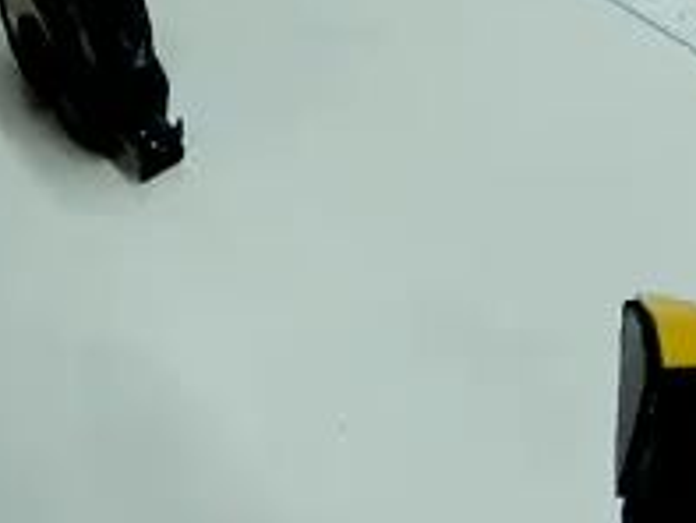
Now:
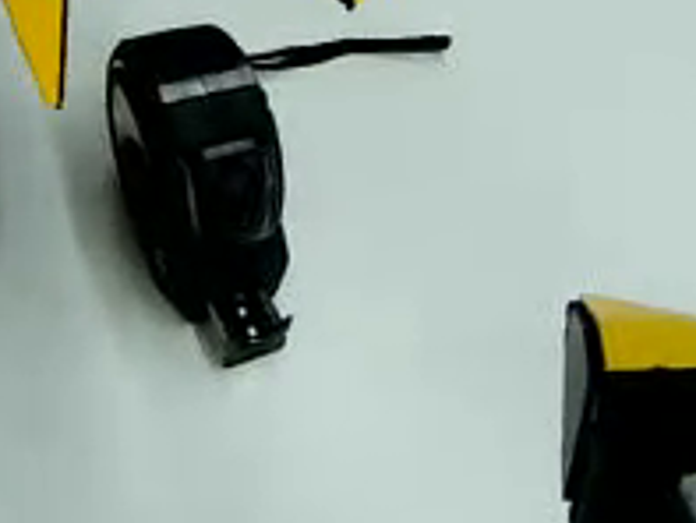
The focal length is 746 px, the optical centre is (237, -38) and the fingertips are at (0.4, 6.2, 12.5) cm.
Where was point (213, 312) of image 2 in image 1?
[124, 141]
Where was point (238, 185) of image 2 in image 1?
[115, 15]
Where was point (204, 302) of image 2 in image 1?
[114, 136]
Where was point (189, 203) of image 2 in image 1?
[82, 42]
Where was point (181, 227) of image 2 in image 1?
[80, 68]
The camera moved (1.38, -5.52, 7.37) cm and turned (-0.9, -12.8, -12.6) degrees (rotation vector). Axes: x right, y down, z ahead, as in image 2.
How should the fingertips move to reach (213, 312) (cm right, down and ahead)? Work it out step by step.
Match in image 1: (124, 141)
Lens distortion: too large to triangulate
Depth by eye ≈ 23.0 cm
Right of the camera ≈ -0.8 cm
Down from the camera ≈ 11.7 cm
Offset = (right, down, depth) − fingertips = (-0.8, 11.7, 23.0) − (0.4, 6.2, 12.5) = (-1.2, 5.5, 10.5) cm
Between the fingers? no
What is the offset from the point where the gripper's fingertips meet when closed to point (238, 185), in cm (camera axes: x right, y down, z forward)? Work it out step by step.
Match in image 1: (115, 15)
Lens distortion: small
Corrected for the turn = (115, 15) rotated by (0.9, 12.8, 12.6) degrees = (274, -7)
Disparity in y = -7 − 185 = -192 px
Pixels from centre = -7 − (-38) = 31 px
Depth = (focal length × move down − pixels from centre × move ahead) ÷ disparity = (746 × (-5.52) − 31 × 7.37) ÷ (-192) = (-4117.92 − 228.47) ÷ (-192) = -4346.39 ÷ (-192) = 22.6 cm
Right of the camera ≈ 0.0 cm
Down from the camera ≈ 7.0 cm
Offset = (right, down, depth) − fingertips = (0.0, 7.0, 22.6) − (0.4, 6.2, 12.5) = (-0.4, 0.8, 10.1) cm
Between the fingers? no
